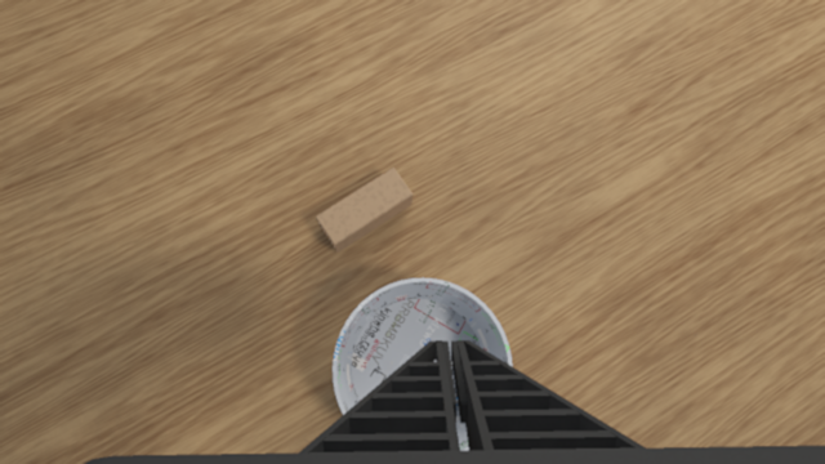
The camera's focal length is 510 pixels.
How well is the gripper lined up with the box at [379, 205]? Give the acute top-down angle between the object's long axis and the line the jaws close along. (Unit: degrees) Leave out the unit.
34
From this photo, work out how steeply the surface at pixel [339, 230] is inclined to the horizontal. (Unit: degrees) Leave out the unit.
1
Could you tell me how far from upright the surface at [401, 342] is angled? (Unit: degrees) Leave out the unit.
90
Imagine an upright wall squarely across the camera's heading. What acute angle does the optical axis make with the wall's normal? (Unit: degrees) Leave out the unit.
77
